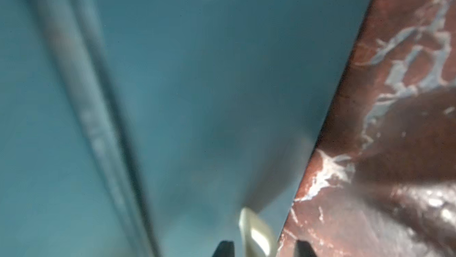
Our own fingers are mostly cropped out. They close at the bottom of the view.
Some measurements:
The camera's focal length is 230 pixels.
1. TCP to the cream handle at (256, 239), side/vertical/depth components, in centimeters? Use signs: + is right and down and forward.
-0.3, -0.5, +0.2
